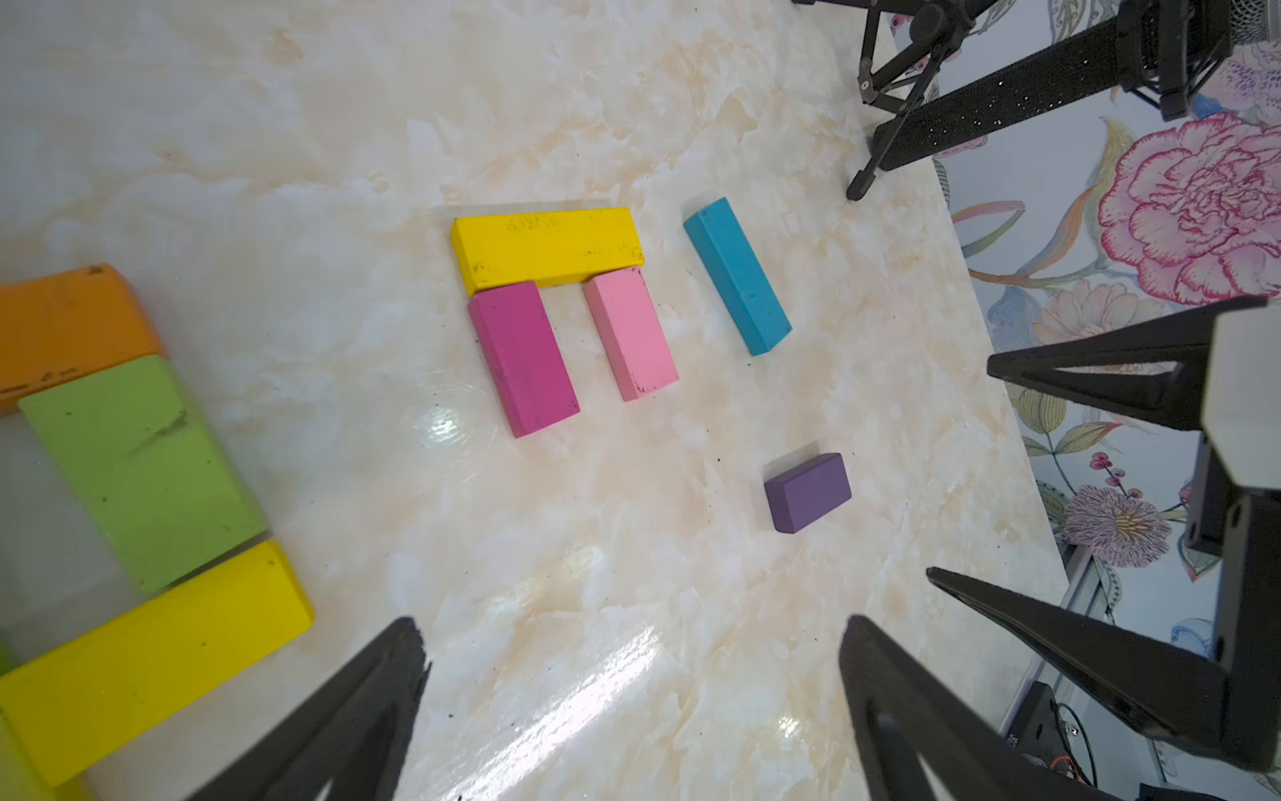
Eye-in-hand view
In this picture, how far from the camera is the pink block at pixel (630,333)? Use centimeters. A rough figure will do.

The camera is 22 cm from the pink block at pixel (630,333).

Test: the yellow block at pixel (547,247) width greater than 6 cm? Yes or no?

no

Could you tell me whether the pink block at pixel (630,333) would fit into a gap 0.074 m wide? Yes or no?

yes

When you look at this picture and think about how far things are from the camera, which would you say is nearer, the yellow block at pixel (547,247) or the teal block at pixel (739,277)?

I'd say the yellow block.

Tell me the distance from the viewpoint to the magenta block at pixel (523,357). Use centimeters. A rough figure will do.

It's roughly 19 cm from the lens.

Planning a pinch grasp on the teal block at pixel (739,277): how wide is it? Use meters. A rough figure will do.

It's about 0.03 m across.

